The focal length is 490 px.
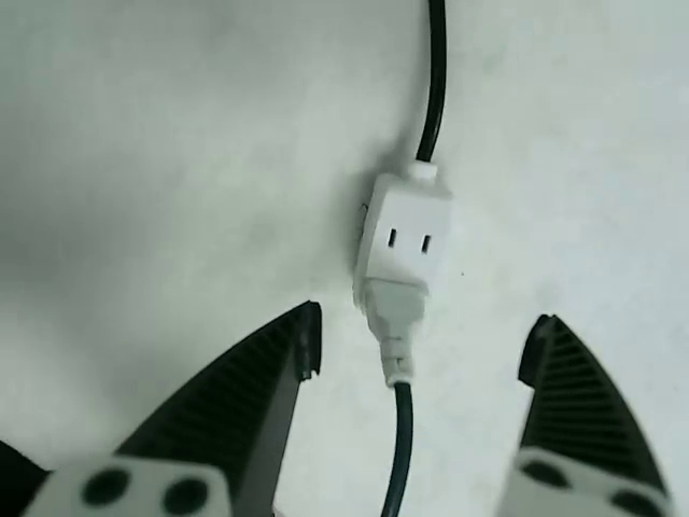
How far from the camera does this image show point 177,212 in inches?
7.51

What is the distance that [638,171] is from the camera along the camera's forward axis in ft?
0.614

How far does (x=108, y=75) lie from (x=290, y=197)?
0.250 ft

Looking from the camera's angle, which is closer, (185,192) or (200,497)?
(200,497)

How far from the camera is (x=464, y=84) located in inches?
6.89

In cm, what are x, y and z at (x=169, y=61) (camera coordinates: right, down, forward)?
(-5.9, -6.6, 17.1)

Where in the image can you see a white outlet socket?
(404,240)

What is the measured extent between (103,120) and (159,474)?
0.144 metres

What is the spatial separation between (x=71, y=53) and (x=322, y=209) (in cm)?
10.3

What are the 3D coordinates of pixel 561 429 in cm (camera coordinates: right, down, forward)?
(4.0, 3.2, 8.7)

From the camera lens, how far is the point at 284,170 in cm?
18.5

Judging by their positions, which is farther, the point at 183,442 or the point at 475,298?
the point at 475,298

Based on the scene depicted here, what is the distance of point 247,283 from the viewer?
20.2cm

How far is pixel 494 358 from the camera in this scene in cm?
21.8

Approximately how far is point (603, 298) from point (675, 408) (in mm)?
75

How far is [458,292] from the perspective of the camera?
205mm

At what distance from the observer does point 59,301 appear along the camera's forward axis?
0.671ft
